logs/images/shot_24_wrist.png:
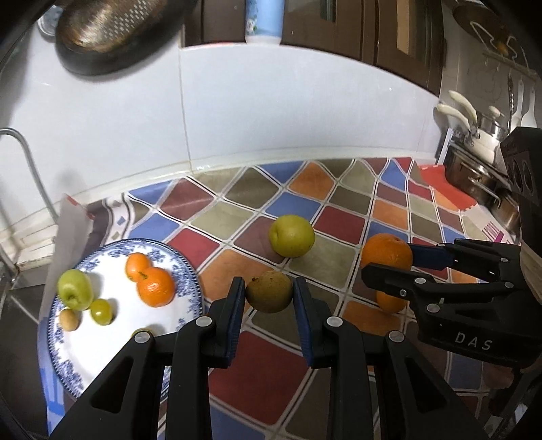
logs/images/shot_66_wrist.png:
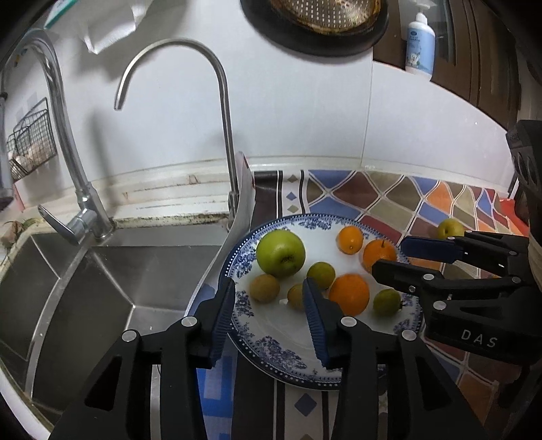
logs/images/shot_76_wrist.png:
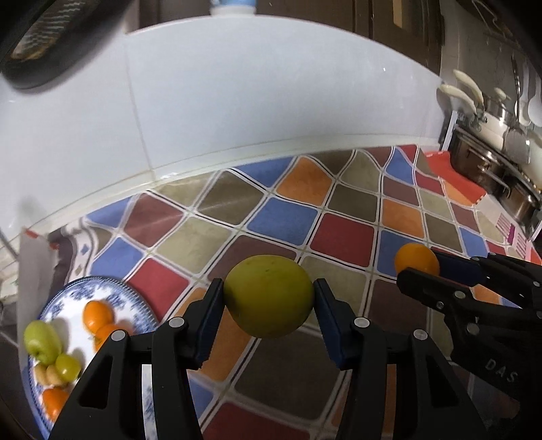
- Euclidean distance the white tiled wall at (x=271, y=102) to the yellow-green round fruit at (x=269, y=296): 246 millimeters
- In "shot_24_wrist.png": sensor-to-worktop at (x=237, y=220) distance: 292 millimeters
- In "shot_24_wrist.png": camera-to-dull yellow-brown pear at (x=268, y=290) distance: 112 millimeters
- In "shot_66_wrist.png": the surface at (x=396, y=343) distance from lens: 64 millimeters
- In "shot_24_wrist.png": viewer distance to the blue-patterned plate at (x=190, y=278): 202 millimeters
